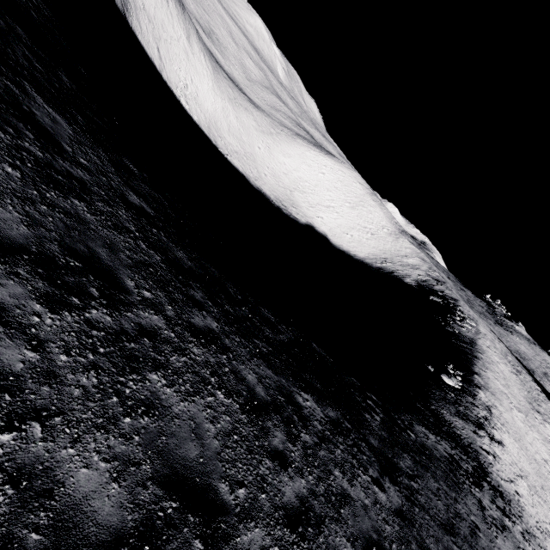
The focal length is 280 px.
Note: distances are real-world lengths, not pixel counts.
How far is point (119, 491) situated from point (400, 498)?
9934mm

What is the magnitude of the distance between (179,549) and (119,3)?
55776mm

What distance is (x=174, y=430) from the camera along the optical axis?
4426 mm

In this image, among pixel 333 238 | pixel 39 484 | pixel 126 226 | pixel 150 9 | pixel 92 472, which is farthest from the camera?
pixel 333 238

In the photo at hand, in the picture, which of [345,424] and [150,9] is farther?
[150,9]

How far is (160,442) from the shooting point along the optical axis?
162 inches

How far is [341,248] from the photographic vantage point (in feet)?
232

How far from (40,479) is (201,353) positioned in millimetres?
3345

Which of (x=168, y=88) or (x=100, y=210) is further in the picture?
(x=168, y=88)

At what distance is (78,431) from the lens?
3.38m

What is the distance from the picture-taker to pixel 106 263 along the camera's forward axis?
545 centimetres

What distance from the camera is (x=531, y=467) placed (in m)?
32.1

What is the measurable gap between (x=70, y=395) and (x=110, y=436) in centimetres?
74

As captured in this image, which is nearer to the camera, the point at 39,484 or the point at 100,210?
the point at 39,484

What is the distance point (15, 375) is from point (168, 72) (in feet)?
203

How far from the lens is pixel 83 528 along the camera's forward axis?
2902 millimetres

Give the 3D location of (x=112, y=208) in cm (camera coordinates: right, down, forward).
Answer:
(-404, -165, 682)

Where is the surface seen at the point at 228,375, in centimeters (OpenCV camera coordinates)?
(-109, 232, 637)

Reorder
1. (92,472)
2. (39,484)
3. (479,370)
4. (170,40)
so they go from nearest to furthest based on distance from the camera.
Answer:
(39,484), (92,472), (479,370), (170,40)

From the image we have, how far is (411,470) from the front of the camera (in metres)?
11.7

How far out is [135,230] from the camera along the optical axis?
7066 mm

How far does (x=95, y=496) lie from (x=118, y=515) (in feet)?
1.16

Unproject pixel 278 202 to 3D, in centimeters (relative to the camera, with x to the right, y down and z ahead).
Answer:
(99, -1850, 7006)
